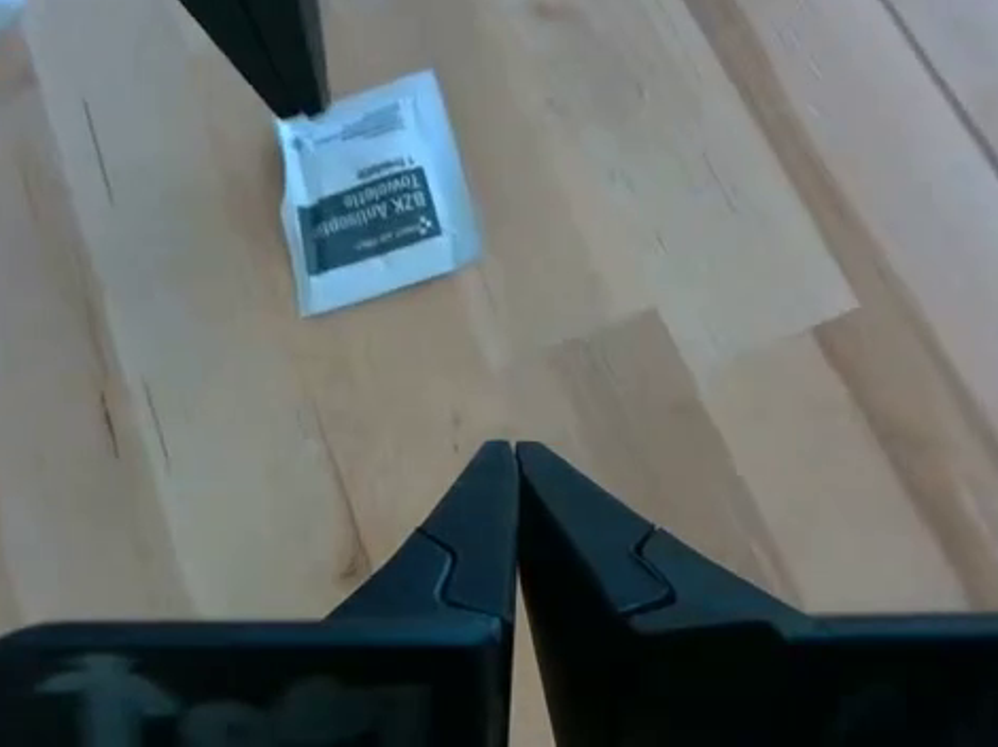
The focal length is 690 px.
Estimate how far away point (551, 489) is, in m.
0.087
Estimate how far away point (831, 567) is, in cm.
15.3
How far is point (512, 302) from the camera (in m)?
0.174
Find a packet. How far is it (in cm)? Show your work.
Position in the image: (376, 213)
Edge pixels: (283, 217), (462, 166)
Apparent span = √((462 - 283)² + (217 - 166)²) = 186 px
True span ≈ 5.0 cm
Depth = focal length × true span / apparent span = 690 × 5.0 / 186 = 18.5 cm
